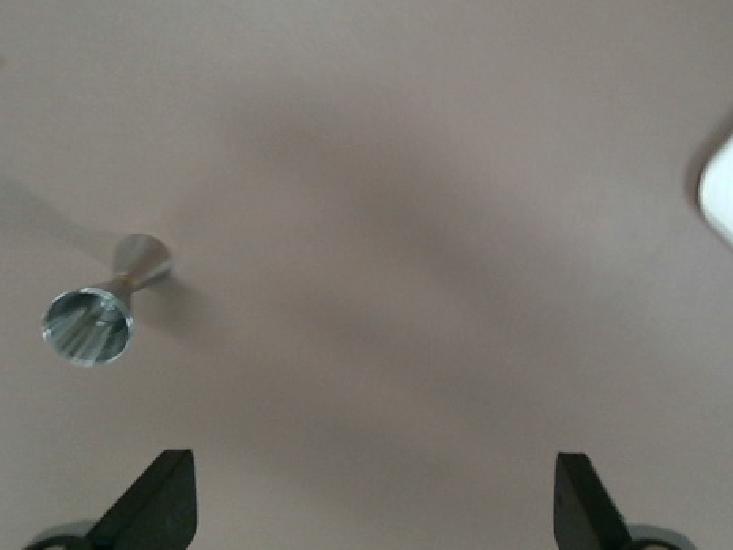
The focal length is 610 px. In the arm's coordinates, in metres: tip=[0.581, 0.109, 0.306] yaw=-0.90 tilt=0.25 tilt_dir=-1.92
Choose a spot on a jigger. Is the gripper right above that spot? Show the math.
Jigger: pixel (87, 324)
Going straight down, the gripper lands at: (343, 216)
Offset right in the picture ≈ -0.158 m
Offset up in the picture ≈ -0.035 m
Picture right, in the arm's axes = (cos(yaw), sin(yaw)) = (cos(-0.90), sin(-0.90)) = (0.622, -0.783)
Picture up, in the arm's axes = (-sin(yaw), cos(yaw)) = (0.783, 0.622)
Move = offset right × picture right + offset up × picture up = -0.158 × (0.622, -0.783) + (-0.035) × (0.783, 0.622) = (-0.126, 0.102) m
New position = tip + move = (0.581, 0.109) + (-0.126, 0.102) = (0.455, 0.211) m
Length of the move = √((-0.126)² + 0.102²) = 0.162 m
Lined up (within 0.02 m)? 0.162 ≥ 0.02, so no
